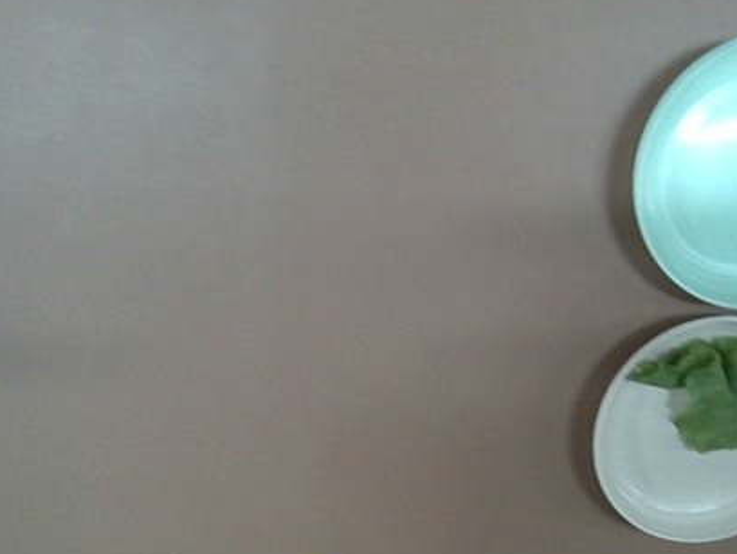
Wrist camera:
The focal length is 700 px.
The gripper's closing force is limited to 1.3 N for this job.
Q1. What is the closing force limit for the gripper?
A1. The closing force limit is 1.3 N.

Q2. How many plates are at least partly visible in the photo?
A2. Two plates are partly visible.

Q3. I need to know: is the spot at <226, 157> over 37 cm from the camera? (Y/N)
A3. Y.

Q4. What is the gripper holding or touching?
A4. No gripper is visible in the photo, and nothing is seen being held or touched.

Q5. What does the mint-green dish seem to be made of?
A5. It seems to be made of a smooth, shiny material such as plastic or glazed ceramic.

